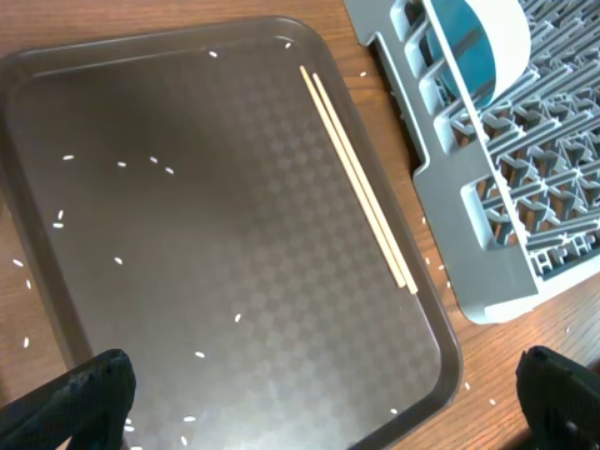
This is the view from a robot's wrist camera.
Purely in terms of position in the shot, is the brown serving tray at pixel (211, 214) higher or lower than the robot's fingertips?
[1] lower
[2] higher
[2]
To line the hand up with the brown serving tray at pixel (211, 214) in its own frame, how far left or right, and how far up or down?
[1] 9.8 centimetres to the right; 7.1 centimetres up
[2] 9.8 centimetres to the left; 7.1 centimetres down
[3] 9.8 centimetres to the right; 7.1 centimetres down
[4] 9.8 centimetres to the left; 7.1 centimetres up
[2]
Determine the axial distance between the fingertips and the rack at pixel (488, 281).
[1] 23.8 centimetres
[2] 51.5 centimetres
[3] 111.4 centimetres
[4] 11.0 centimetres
[1]
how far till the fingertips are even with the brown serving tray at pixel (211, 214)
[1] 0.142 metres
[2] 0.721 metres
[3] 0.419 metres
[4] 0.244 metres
[4]
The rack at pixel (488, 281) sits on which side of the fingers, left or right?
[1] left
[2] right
[2]
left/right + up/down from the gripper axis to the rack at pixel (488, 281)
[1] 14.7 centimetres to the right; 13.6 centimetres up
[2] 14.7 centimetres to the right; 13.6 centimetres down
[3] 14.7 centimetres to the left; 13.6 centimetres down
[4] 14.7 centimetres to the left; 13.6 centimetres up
[2]
